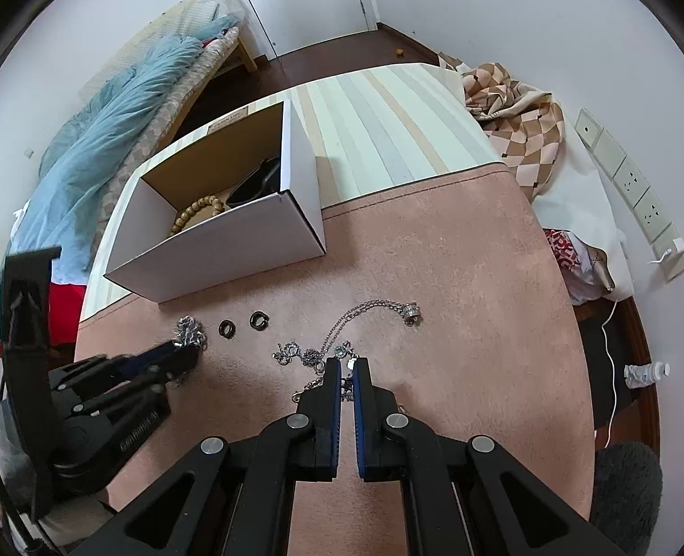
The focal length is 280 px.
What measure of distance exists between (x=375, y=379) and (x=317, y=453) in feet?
0.328

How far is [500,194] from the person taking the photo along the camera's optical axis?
0.618 feet

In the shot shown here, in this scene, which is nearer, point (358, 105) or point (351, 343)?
point (351, 343)

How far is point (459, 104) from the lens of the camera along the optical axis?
9.83 inches

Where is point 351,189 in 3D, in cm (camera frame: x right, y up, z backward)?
(0.8, 7.4, -22.4)

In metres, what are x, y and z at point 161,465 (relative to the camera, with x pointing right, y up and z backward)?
(-0.158, -0.158, -0.159)

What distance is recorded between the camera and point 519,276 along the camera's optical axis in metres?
0.159

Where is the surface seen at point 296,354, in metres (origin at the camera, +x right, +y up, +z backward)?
(-0.030, -0.050, -0.175)

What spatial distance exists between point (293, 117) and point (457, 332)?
7.64 inches

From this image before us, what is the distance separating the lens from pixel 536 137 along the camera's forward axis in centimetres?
46.8

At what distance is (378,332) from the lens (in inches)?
6.64

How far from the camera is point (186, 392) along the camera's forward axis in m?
0.183

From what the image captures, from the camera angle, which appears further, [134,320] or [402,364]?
[134,320]

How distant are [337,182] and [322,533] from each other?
268mm

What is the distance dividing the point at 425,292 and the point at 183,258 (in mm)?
167

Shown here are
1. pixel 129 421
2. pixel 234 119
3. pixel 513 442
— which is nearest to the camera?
pixel 129 421

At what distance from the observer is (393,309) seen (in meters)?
0.172

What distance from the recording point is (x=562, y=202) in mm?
449

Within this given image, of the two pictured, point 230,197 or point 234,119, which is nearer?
point 230,197

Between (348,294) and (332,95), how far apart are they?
0.283 meters

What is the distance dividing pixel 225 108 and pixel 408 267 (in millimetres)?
1847

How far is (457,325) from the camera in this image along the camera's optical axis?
0.518 ft

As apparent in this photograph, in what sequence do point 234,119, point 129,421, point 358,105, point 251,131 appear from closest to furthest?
1. point 129,421
2. point 251,131
3. point 358,105
4. point 234,119
